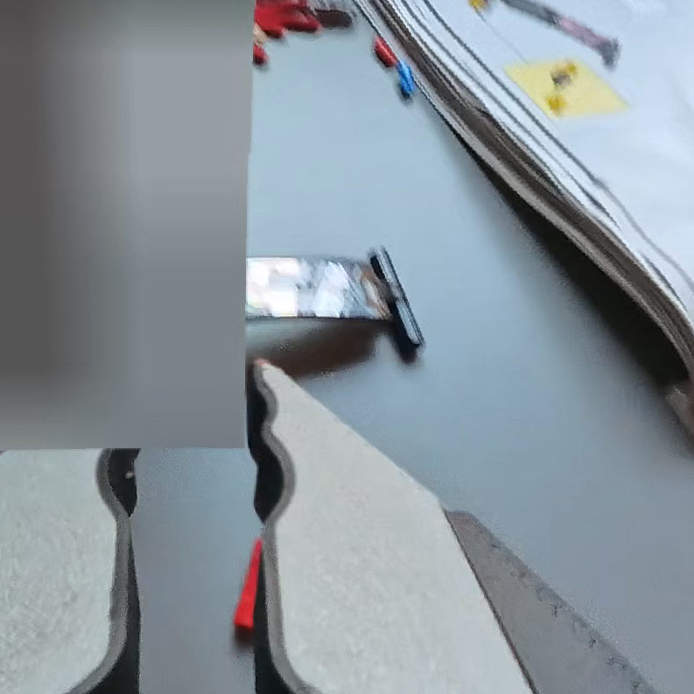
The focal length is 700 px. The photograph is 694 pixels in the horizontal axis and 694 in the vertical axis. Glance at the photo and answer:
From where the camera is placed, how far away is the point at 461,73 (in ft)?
0.99

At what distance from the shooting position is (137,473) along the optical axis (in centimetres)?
19.5

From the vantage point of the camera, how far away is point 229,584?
180 mm

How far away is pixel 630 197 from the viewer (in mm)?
257

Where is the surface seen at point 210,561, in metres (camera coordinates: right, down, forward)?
(-0.038, 0.060, 0.183)

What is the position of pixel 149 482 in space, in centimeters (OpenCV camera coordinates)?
(-5.8, 4.1, 19.4)

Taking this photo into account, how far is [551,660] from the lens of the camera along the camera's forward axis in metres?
0.08

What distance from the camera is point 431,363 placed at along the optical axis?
0.765ft

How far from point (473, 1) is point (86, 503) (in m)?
0.32

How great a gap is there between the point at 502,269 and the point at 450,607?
0.625 ft

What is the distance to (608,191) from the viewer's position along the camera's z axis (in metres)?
0.26

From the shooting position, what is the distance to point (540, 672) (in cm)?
7.5

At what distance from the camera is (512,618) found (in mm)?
81

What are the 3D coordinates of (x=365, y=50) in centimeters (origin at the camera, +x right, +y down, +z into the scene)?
(0.2, -12.3, 33.2)
